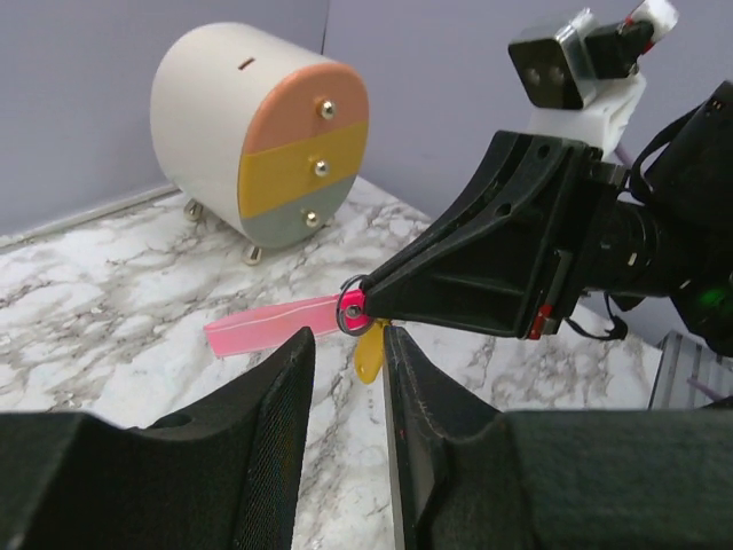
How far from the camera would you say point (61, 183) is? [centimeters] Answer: Its depth is about 57.9 cm.
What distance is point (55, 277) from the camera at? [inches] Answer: Roughly 20.3 in.
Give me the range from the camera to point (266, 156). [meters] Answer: 0.489 m, roughly.
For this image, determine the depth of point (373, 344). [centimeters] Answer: About 23.1 cm.
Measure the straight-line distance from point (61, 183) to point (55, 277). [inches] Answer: 5.6 in
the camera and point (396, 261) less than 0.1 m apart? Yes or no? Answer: No.
